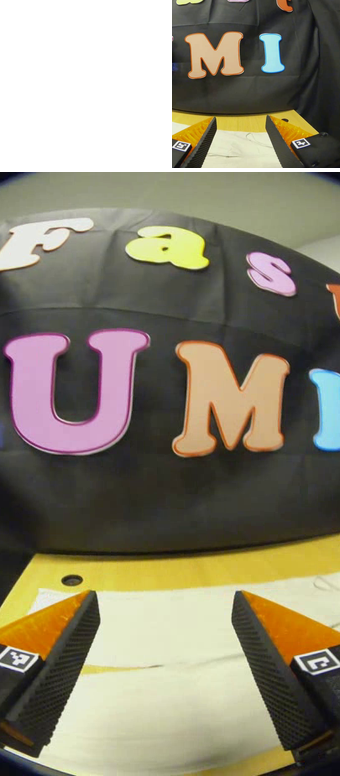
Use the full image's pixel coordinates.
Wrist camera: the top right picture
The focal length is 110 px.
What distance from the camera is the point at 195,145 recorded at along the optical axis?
0.232ft

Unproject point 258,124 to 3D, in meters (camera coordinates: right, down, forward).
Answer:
(0.025, 0.276, 0.589)

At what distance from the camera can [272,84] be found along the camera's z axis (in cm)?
64.3

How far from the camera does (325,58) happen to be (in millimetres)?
639

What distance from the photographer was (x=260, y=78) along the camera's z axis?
2.016ft

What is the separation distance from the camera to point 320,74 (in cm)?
69.1

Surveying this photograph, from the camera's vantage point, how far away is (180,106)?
566 millimetres

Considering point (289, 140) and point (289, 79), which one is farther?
point (289, 79)

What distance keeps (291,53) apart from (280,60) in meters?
0.095

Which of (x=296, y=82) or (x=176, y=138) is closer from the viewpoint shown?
(x=176, y=138)

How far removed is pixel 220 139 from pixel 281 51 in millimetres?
655

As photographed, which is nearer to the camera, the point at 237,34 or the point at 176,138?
the point at 176,138

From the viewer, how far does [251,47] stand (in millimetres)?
555

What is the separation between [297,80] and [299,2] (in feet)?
2.541

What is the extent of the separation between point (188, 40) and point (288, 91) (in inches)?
27.92

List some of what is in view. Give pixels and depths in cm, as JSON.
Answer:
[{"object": "trousers", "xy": [239, 152], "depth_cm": 37.4}]

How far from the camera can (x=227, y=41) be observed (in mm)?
505

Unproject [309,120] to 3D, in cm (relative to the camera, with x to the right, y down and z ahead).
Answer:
(47.0, 36.1, 77.4)
